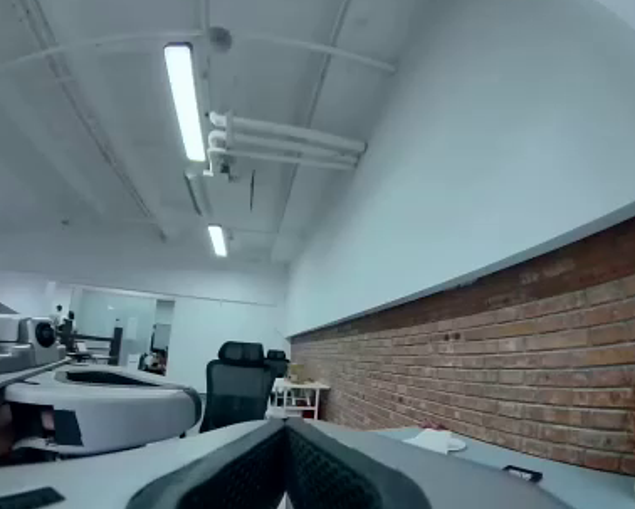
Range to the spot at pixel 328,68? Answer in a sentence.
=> From where the picture was taken, the spot at pixel 328,68 is about 5.9 feet away.
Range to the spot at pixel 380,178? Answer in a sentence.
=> From where the picture was taken, the spot at pixel 380,178 is about 6.1 feet away.
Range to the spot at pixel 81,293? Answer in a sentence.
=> From where the picture was taken, the spot at pixel 81,293 is about 14.2 feet away.
